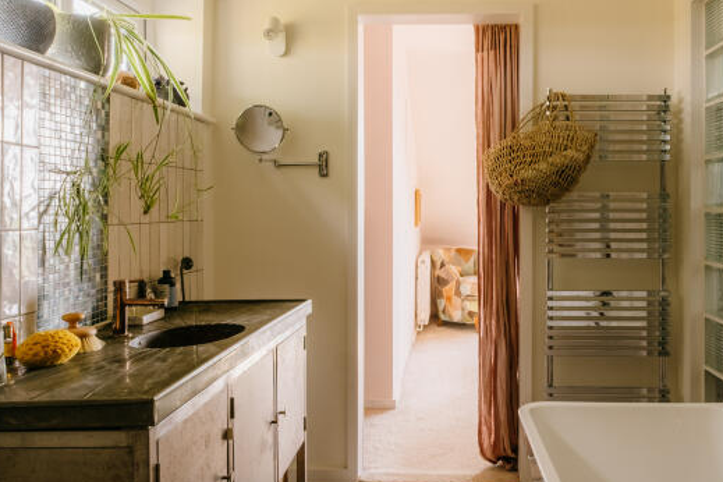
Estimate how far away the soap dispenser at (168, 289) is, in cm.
198.9
